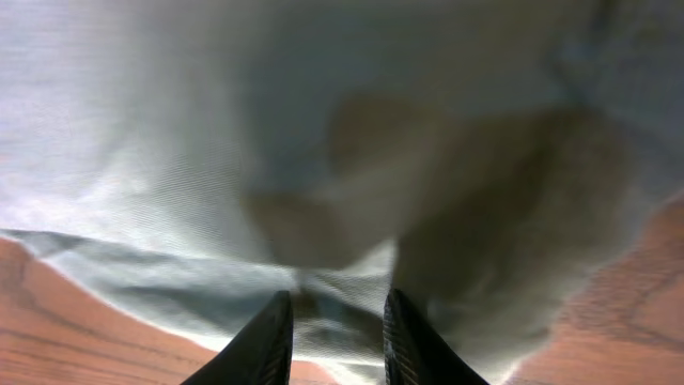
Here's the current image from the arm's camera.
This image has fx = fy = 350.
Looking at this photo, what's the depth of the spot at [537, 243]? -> Roughly 91 millimeters from the viewpoint.
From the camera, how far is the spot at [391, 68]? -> Close to 81 millimeters.
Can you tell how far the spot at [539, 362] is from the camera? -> Somewhere near 109 millimeters.
